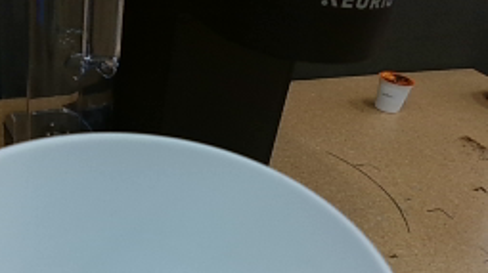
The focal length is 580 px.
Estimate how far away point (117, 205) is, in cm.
11.3
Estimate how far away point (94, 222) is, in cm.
11.4
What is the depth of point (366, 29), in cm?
34.8
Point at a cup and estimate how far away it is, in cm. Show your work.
Pixel: (395, 86)
Opposite edges: (381, 110), (399, 74)
Apparent size = sqrt((399 - 381)**2 + (110 - 74)**2) = 40 px
Real size ~ 5.5 cm
Depth = focal length * real size / apparent size = 580 * 5.5 / 40 = 79.8 cm
